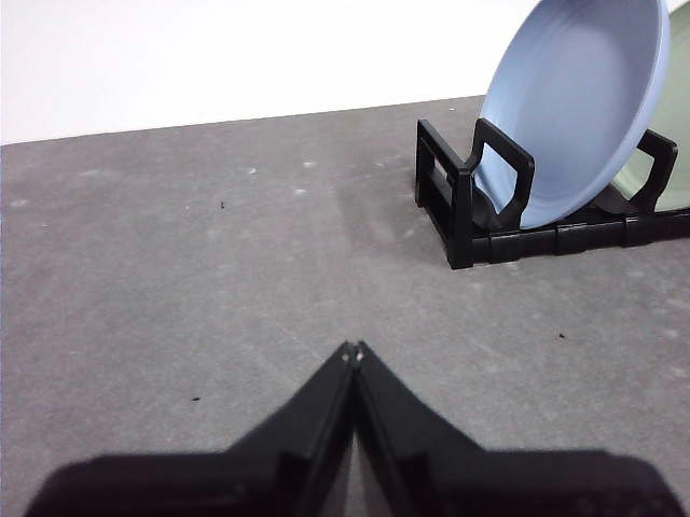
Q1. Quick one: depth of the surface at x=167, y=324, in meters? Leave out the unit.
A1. 0.325

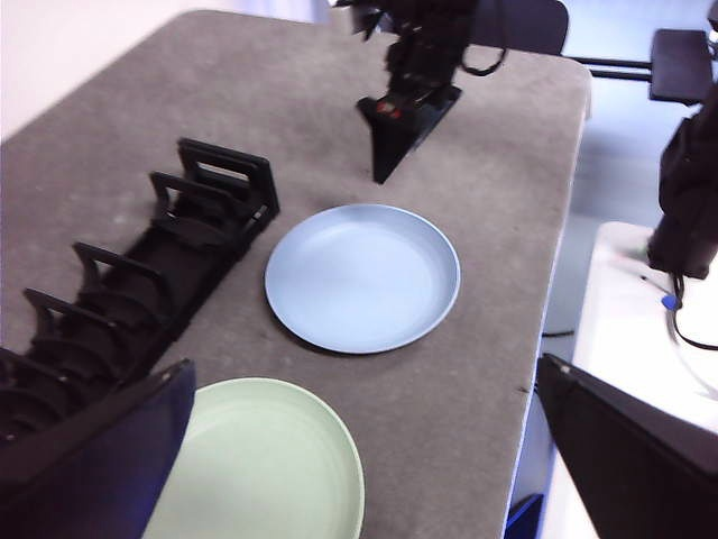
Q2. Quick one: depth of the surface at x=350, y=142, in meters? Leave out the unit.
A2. 0.714

